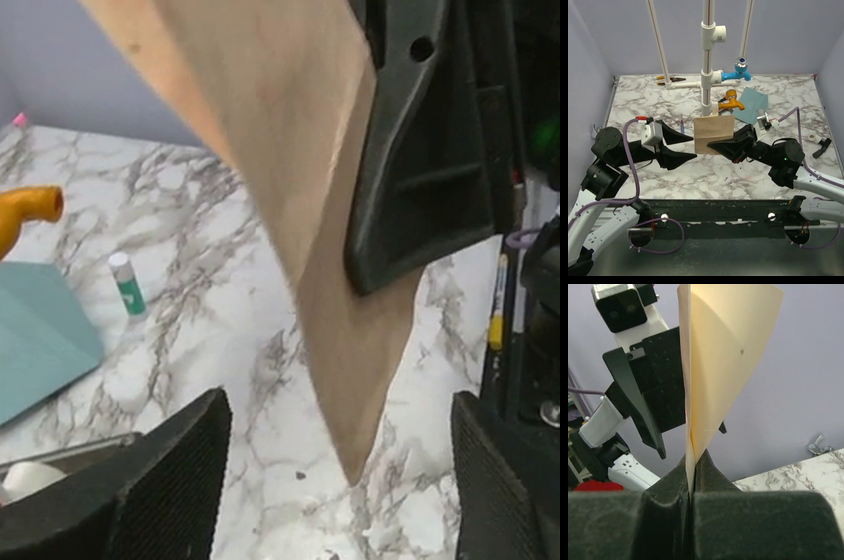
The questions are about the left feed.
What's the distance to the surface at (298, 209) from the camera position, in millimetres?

about 137 mm

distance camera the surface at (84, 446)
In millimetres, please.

about 569 mm

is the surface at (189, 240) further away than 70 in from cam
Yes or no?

no

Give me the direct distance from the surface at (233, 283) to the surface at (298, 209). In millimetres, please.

about 603 mm

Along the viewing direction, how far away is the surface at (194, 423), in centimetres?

about 12.3 cm

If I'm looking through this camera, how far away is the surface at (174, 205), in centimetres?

about 84.9 cm

